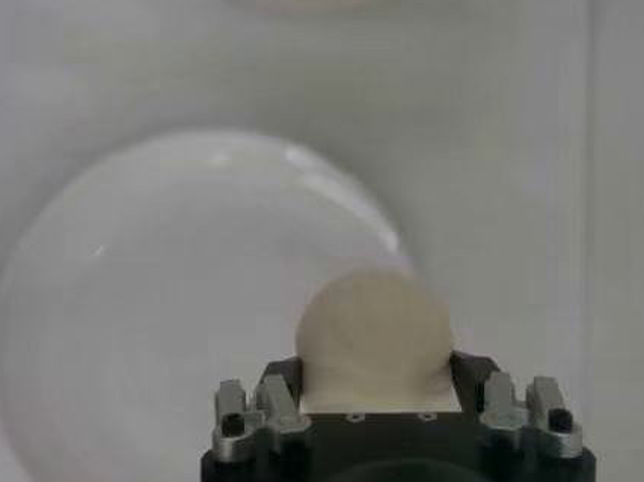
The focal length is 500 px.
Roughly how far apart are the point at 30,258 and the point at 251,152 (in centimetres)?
16.9

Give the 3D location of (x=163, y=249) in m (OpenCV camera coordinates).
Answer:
(-0.119, 0.006, 0.387)

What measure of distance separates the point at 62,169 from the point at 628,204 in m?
0.537

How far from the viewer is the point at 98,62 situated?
0.385 m

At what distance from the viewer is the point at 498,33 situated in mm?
484

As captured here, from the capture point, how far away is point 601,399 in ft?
1.631

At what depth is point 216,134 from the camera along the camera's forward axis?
1.247 ft

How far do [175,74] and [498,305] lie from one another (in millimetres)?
353

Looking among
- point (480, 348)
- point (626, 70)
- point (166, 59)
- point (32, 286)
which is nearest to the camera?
point (32, 286)

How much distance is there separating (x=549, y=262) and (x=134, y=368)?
395 mm

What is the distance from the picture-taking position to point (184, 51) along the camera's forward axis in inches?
15.87

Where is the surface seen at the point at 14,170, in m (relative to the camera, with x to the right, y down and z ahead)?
(-0.216, -0.049, 0.368)

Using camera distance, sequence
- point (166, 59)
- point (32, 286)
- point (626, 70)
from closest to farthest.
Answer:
point (32, 286), point (166, 59), point (626, 70)

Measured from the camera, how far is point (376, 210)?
41.4 cm

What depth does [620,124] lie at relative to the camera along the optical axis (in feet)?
1.683

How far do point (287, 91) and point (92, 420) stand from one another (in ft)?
0.968

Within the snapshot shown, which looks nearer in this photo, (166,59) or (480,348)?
(166,59)

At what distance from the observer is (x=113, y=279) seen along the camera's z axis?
1.234 ft

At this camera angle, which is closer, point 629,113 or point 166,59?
point 166,59

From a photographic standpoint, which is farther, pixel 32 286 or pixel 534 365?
pixel 534 365

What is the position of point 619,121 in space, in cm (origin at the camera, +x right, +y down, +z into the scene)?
(31.8, -12.8, 51.2)

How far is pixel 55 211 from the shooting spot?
35.9cm

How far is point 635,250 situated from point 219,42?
1.540 ft
